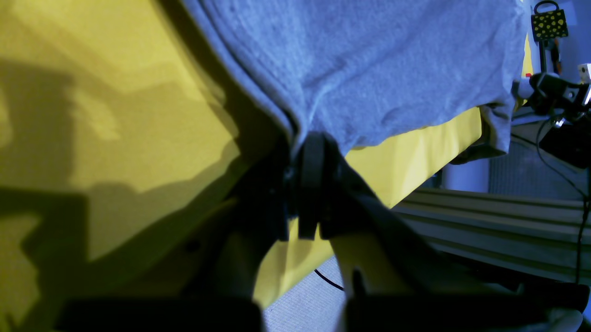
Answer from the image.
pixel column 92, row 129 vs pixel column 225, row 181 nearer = pixel column 92, row 129
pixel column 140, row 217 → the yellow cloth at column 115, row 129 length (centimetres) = 3.1
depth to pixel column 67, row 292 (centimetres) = 7.6
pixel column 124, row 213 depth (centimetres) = 8.4
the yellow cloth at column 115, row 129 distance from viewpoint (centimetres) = 8.0
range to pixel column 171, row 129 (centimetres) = 9.0
